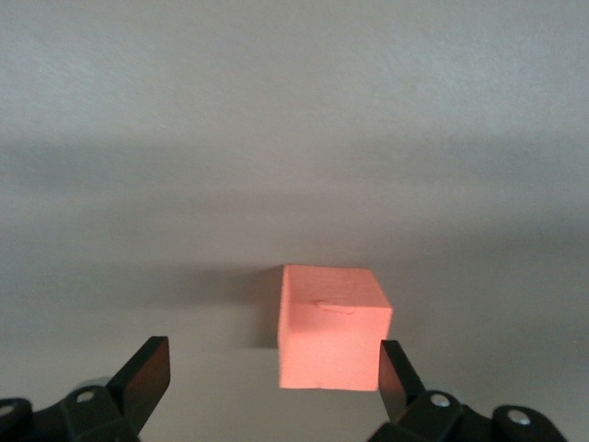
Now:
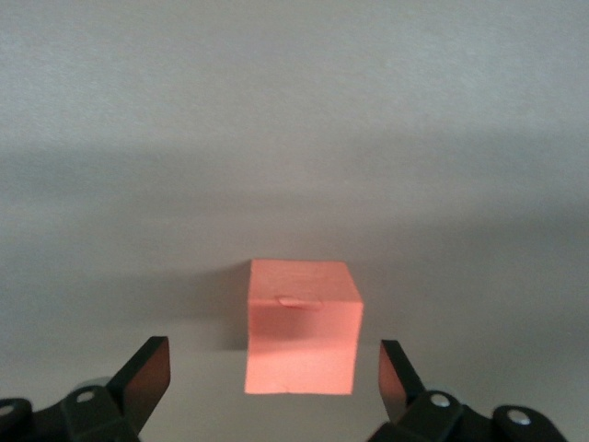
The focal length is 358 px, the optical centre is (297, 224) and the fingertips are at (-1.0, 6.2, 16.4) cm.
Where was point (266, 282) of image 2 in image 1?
[301, 287]
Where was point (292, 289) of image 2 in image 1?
[325, 294]
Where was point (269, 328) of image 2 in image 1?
[305, 329]
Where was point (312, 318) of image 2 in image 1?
[345, 321]
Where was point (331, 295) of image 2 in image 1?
[362, 300]
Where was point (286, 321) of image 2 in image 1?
[321, 324]
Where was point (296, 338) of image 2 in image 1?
[330, 339]
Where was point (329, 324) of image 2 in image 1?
[361, 327]
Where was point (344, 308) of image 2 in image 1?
[375, 312]
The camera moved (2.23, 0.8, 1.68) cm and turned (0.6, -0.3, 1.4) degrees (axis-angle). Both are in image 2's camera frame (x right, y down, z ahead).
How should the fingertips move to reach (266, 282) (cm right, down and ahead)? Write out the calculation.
Match in image 1: (301, 287)
Lens distortion: small
Without the rotation = (301, 287) rotated by (-0.6, 0.3, -1.4) degrees = (304, 291)
Parallax in x = 304 − 266 = 38 px
Pixels from centre = 304 − 297 = 7 px
Depth = (focal length × move right − pixels from centre × move ahead) / parallax = (358 × 2.23 − 7 × 1.68) / 38 = (798.34 − 11.76) / 38 = 786.58 / 38 = 20.7 cm
Right of the camera = (x − centre x) × depth / focal length = (266 − 297) × 20.7 / 358 = -1.8 cm
Down from the camera = (y − centre y) × depth / focal length = (282 − 224) × 20.7 / 358 = 3.4 cm
From the fingertips = (right, down, depth) − fingertips = (-1.8, 3.4, 20.7) − (-1.0, 6.2, 16.4) = (-0.8, -2.8, 4.3) cm
Would closing now pinch that exact spot? no
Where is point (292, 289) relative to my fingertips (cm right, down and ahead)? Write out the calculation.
Match in image 1: (325, 294)
Lens distortion: small
Without the rotation = (325, 294) rotated by (-0.6, 0.3, -1.4) degrees = (329, 297)
Parallax in x = 329 − 292 = 37 px
Pixels from centre = 329 − 297 = 32 px
Depth = (focal length × move right − pixels from centre × move ahead) / parallax = (358 × 2.23 − 32 × 1.68) / 37 = (798.34 − 53.76) / 37 = 744.58 / 37 = 20.1 cm
Right of the camera = (x − centre x) × depth / focal length = (292 − 297) × 20.1 / 358 = -0.3 cm
Down from the camera = (y − centre y) × depth / focal length = (289 − 224) × 20.1 / 358 = 3.6 cm
From the fingertips = (right, down, depth) − fingertips = (-0.3, 3.6, 20.1) − (-1.0, 6.2, 16.4) = (0.7, -2.6, 3.7) cm
Would closing now pinch that exact spot? no
